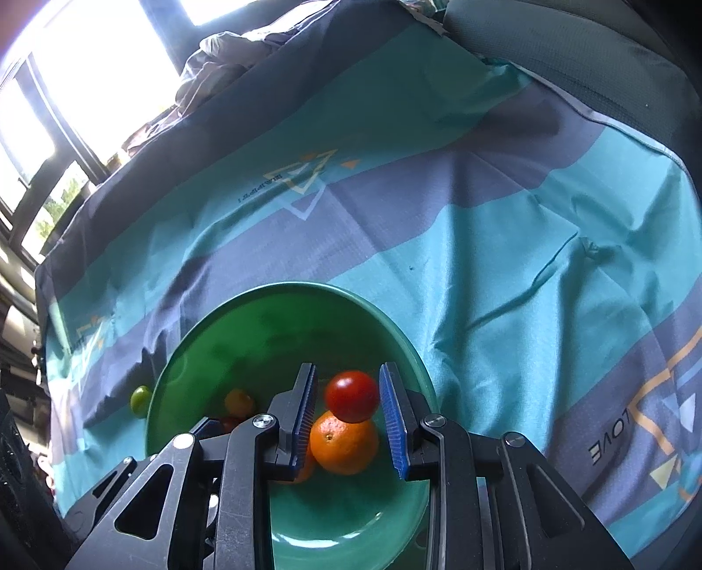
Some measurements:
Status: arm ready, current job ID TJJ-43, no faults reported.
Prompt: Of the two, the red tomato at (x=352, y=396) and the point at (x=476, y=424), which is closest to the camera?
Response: red tomato at (x=352, y=396)

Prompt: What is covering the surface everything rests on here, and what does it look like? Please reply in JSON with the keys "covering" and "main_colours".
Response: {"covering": "fabric cloth", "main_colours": ["teal", "purple-grey"]}

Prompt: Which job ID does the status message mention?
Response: TJJ-43

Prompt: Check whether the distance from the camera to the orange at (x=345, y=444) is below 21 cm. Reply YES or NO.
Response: YES

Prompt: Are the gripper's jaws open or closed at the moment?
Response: Open, with a gap between them

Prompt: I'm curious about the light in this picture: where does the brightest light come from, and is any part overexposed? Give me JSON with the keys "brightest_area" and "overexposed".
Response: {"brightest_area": "windows at the upper left", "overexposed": true}

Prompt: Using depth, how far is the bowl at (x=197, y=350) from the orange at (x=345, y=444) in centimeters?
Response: 13.7

